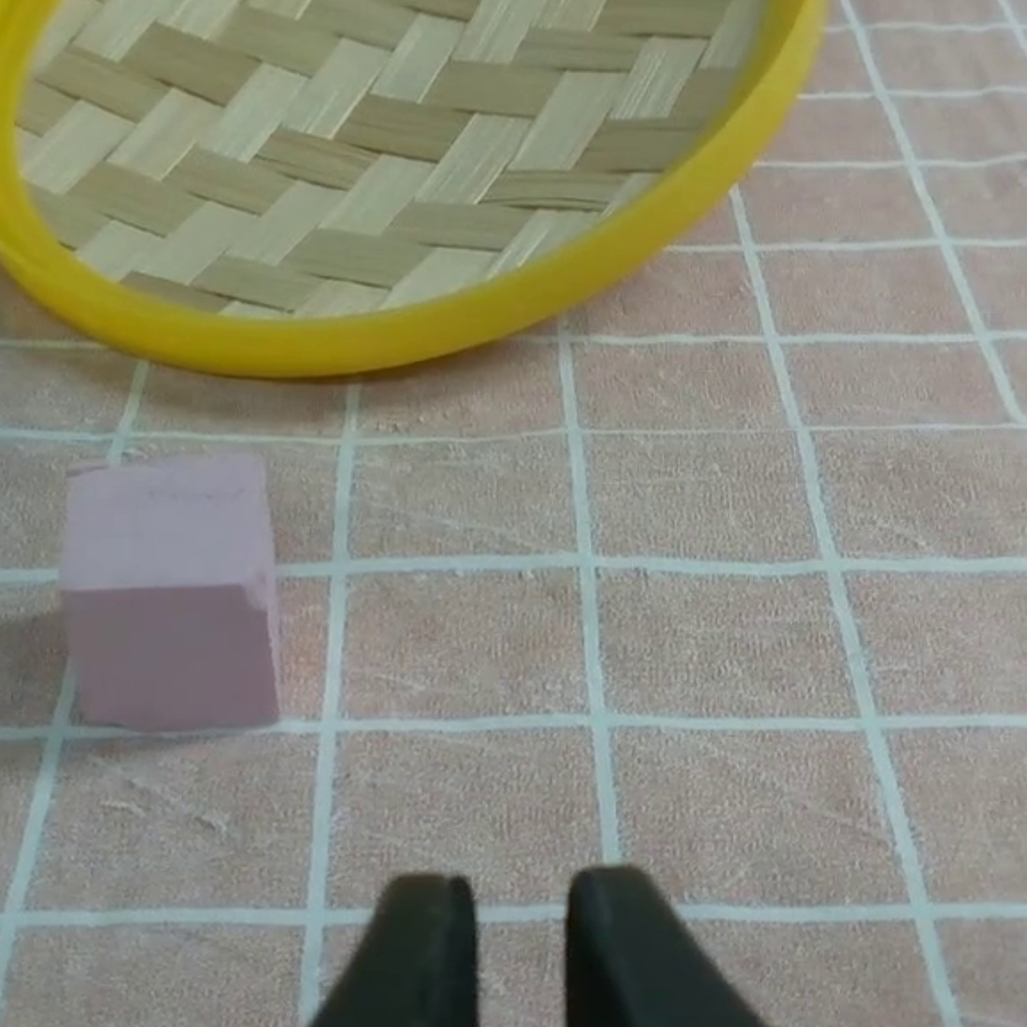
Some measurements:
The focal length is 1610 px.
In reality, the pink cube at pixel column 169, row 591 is 3.5 cm wide.
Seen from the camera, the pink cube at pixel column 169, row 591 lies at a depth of 26.2 cm.
